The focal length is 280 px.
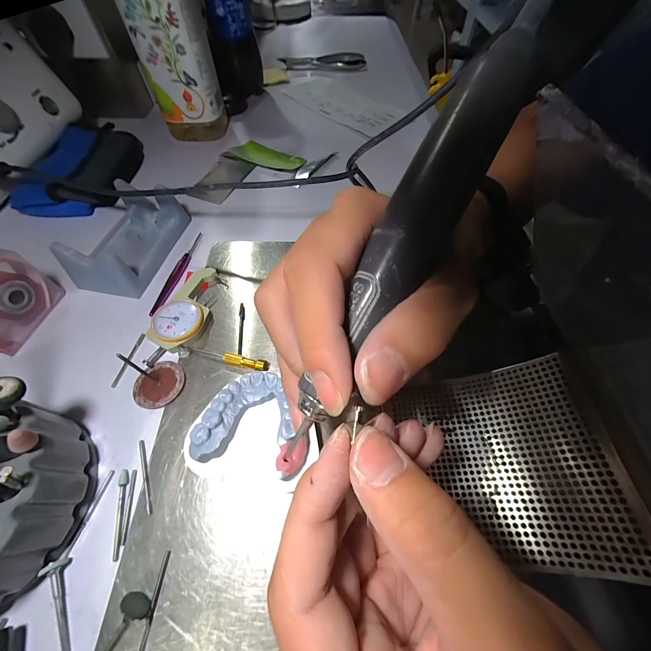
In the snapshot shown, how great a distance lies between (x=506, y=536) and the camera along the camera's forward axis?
0.469 feet

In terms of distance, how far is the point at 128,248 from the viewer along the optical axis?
0.265 meters

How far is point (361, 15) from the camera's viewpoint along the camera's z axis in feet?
2.931

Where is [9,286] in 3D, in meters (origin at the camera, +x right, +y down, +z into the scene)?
(-0.231, -0.028, 0.207)

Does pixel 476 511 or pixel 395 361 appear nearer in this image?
pixel 395 361

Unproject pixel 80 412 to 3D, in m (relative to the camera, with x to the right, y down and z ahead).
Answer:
(-0.168, 0.059, 0.193)

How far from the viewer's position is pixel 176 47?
30.6cm

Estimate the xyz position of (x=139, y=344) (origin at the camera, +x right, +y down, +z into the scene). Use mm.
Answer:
(-144, 15, 219)

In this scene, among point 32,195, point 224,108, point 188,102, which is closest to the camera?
point 32,195

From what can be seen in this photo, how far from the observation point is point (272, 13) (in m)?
0.825

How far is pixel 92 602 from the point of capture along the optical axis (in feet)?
0.472

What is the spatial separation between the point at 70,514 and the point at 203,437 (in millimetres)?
80

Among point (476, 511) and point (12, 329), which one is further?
point (12, 329)

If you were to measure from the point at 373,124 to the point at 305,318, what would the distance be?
1.463 ft

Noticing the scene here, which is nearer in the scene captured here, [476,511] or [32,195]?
[476,511]

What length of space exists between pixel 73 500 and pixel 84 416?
0.057m

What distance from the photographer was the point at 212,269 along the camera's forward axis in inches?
9.89

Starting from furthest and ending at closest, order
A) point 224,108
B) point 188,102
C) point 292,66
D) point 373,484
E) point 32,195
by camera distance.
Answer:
1. point 292,66
2. point 224,108
3. point 188,102
4. point 32,195
5. point 373,484

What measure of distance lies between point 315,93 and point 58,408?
56.5 centimetres

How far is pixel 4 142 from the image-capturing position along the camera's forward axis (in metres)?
0.293

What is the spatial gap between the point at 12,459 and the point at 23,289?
14.8cm

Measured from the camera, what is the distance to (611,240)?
0.470 feet

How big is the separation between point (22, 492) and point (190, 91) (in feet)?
1.351
